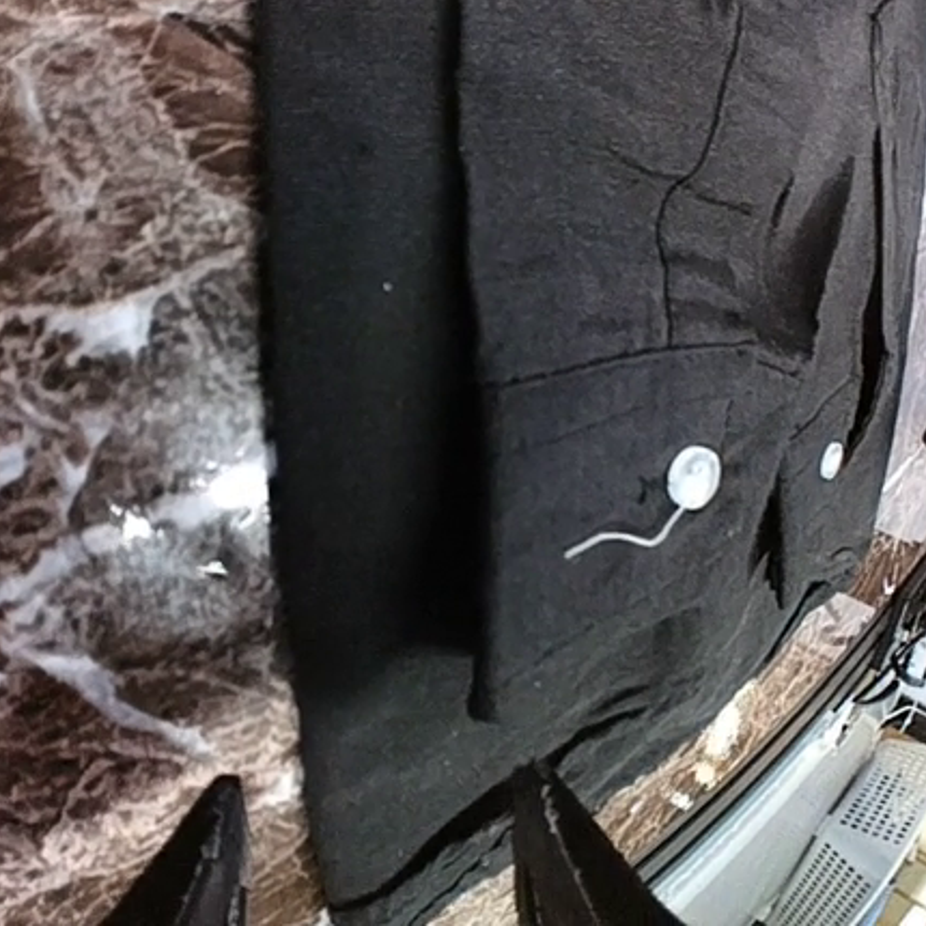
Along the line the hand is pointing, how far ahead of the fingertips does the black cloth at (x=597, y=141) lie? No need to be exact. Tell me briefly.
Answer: Roughly 2 in ahead of the tips.
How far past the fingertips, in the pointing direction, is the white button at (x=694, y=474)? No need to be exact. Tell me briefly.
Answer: Looks like 2 in.
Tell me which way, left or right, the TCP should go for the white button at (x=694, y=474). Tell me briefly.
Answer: Hmm, right.
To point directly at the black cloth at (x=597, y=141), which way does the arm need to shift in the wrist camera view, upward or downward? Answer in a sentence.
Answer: Shift up.
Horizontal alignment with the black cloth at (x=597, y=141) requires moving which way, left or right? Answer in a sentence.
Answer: Pretty sure it's right.
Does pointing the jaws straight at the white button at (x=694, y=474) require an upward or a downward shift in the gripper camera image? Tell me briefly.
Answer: Up, as the camera sees it.
